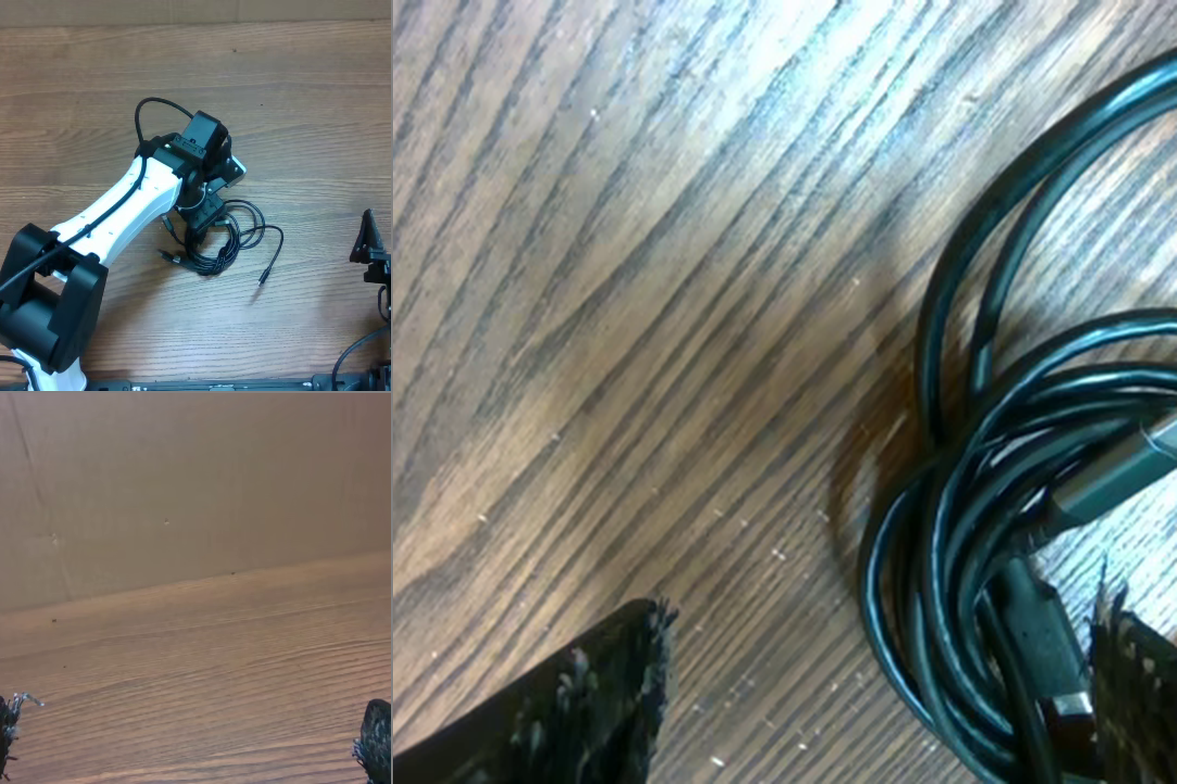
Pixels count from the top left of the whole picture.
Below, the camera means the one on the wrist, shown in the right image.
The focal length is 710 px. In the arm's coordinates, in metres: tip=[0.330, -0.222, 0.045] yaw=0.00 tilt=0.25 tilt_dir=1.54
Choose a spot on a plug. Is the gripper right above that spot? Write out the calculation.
Plug: at (1127, 462)
Where the gripper would land: (883, 520)
Gap right in the image ≈ 0.039 m
Gap up in the image ≈ 0.018 m
Image right, in the arm's axes = (cos(yaw), sin(yaw)) = (cos(0.00), sin(0.00)) = (1.000, 0.000)
Image up, in the arm's axes = (-sin(yaw), cos(yaw)) = (0.000, 1.000)
Move = gap right × image right + gap up × image up = 0.039 × (1.000, 0.000) + 0.018 × (0.000, 1.000) = (0.039, 0.018) m
Goal = tip + move = (0.330, -0.222) + (0.039, 0.018) = (0.369, -0.204) m
Distance to move = √(0.039² + 0.018²) = 0.043 m
Lined up (within 0.02 m)? 0.043 ≥ 0.02, so no
